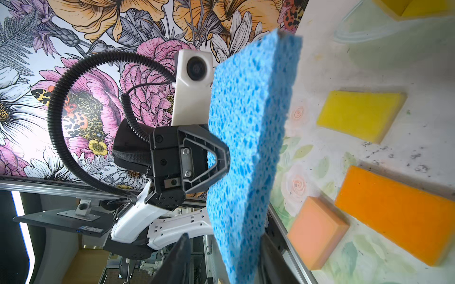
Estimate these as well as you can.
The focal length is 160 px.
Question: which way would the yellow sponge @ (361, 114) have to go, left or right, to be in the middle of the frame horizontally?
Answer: left

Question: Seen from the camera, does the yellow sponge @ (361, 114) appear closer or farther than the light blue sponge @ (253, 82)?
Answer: farther

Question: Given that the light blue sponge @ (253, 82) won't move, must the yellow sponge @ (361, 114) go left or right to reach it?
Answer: left

